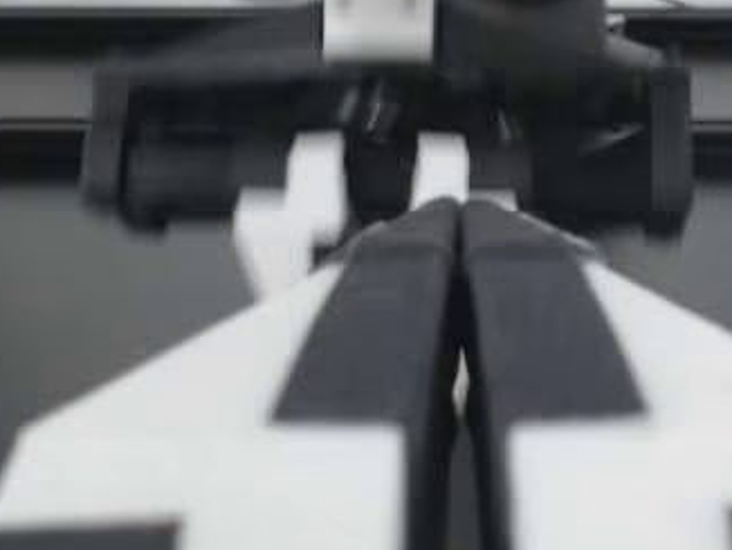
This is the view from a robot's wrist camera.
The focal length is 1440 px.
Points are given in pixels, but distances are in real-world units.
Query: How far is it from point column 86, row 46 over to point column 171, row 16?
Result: 0.056 metres
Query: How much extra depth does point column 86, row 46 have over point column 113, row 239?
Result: 0.204 metres
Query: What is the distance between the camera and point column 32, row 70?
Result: 0.883 metres
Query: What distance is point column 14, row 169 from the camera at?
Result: 0.774 metres
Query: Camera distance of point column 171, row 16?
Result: 0.915 metres
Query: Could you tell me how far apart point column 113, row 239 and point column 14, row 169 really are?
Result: 0.100 metres
